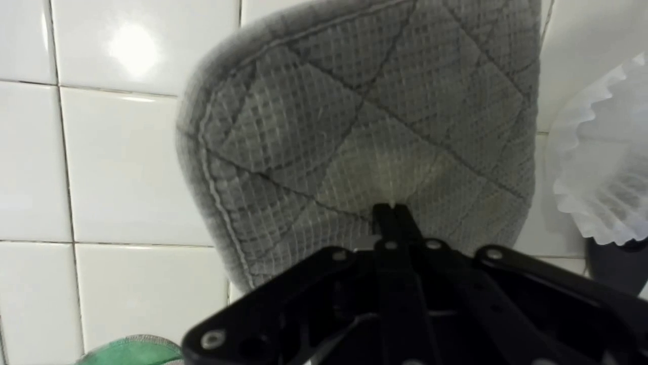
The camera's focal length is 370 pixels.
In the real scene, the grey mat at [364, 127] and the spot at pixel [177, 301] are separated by 0.235 metres, point to point.
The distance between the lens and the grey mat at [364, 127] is 0.149 metres.
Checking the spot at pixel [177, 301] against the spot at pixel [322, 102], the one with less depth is the spot at pixel [322, 102].
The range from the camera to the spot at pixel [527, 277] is 0.109 metres.
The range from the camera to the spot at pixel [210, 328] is 0.089 metres.
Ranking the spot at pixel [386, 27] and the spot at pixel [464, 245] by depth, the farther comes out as the spot at pixel [464, 245].
